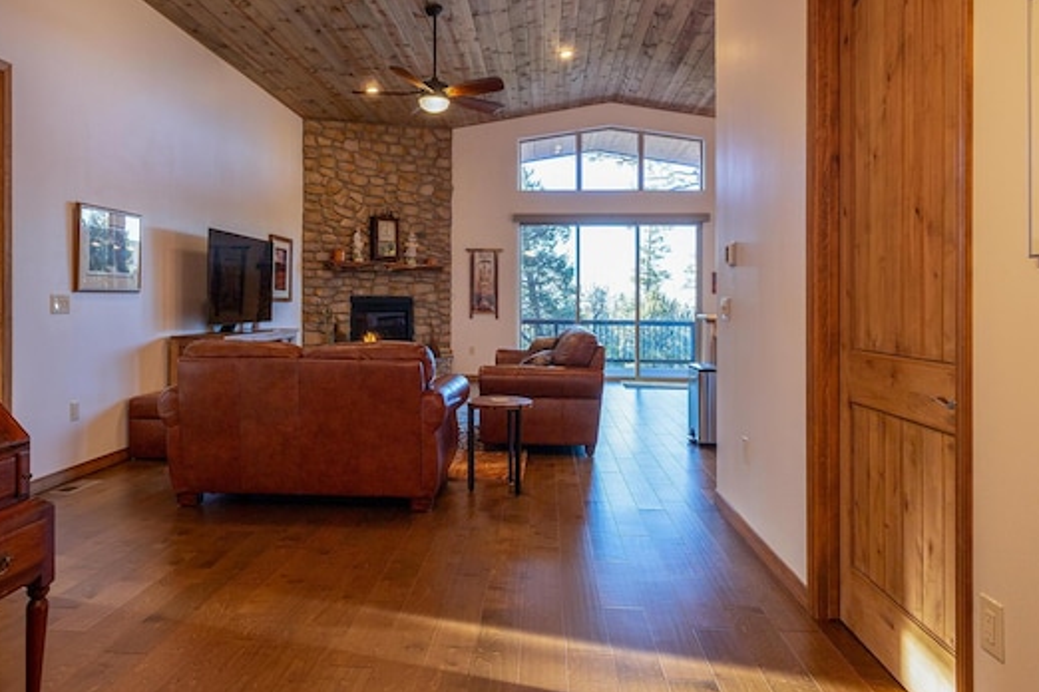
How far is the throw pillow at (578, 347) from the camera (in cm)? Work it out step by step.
Endpoints: (553, 347), (598, 347)
True size ≈ 35.8 cm
Apparent size = 598 - 553 = 45 px
Focal length ≈ 640 px
Depth = focal length · true size / apparent size = 640 · 35.8 / 45 = 509.2 cm
